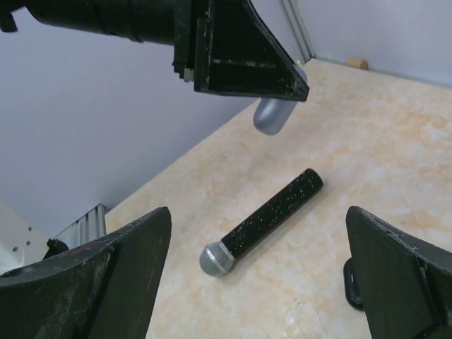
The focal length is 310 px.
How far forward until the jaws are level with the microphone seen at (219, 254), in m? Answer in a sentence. Depth-wise, along the approach, the microphone seen at (219, 254) lies in front of the fingers by 0.12m.
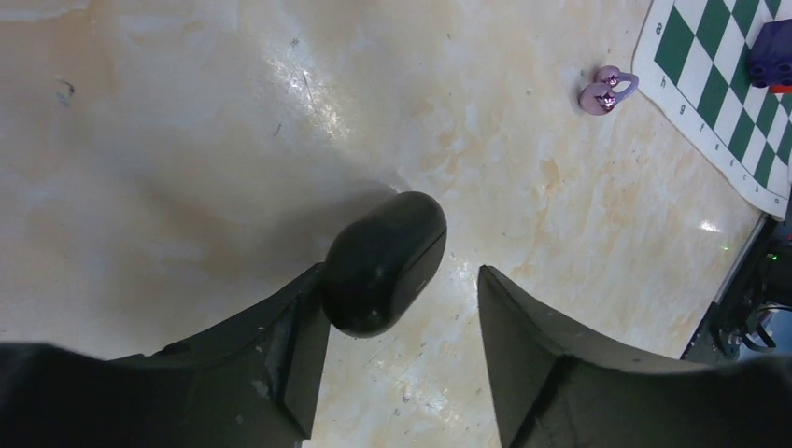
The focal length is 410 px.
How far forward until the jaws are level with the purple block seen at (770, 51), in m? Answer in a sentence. Depth-wise, along the approach, the purple block seen at (770, 51) lies in front of the fingers by 0.22m.
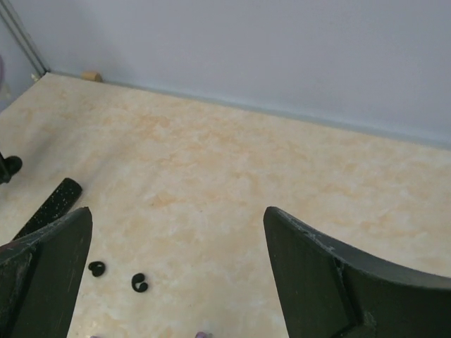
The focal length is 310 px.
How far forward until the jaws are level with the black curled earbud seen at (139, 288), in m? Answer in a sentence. Depth-wise, along the approach, the black curled earbud seen at (139, 288) lies in front of the fingers by 0.07m.
